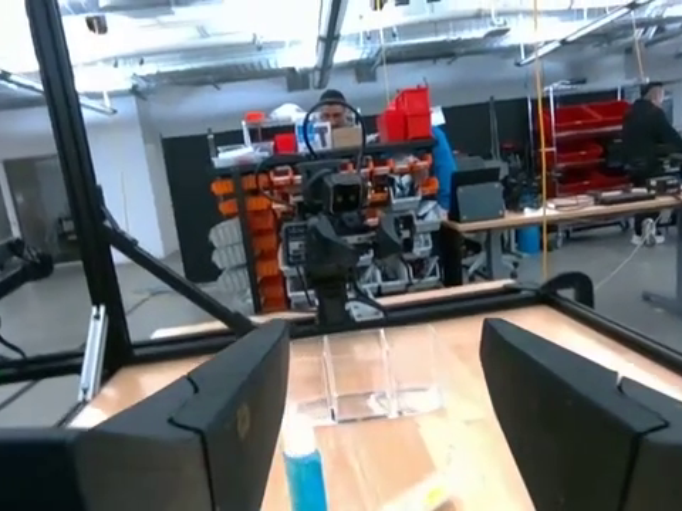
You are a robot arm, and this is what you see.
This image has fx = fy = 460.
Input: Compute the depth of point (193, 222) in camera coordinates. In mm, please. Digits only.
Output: 3775
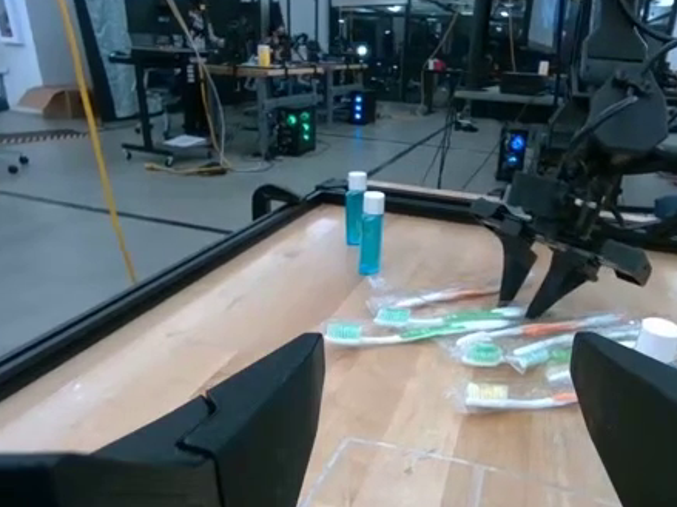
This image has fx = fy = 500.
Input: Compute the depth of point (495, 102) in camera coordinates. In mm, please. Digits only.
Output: 1314
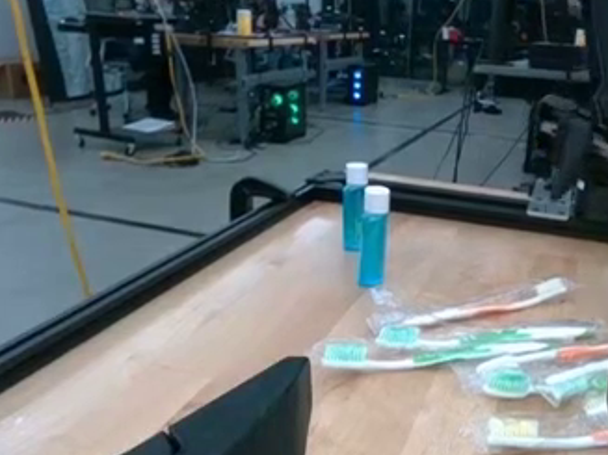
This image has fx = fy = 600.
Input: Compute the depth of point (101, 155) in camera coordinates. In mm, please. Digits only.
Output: 4949
